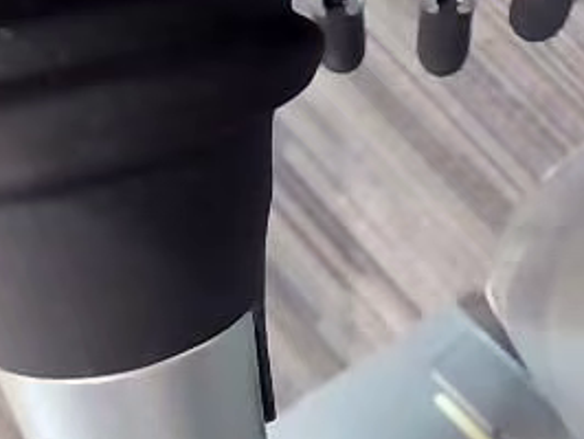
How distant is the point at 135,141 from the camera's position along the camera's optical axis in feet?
0.179

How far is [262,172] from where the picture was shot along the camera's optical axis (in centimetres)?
6.9

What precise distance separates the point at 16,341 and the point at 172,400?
0.64 inches

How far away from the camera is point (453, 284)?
0.576m

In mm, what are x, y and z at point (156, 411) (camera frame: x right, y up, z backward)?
(-14, -20, -70)

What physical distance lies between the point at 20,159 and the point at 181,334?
24 millimetres

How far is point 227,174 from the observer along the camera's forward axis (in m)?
0.063

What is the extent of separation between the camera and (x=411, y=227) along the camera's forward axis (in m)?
0.589

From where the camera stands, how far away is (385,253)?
0.607 m

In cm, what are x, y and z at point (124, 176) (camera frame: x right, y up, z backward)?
(-1.4, 0.4, -5.7)

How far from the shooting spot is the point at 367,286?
0.622 meters

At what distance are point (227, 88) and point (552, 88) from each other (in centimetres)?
50.8

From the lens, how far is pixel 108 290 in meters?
0.062

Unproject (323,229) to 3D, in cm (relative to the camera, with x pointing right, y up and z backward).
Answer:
(3.0, -0.9, -63.7)

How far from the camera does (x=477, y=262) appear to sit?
22.12 inches
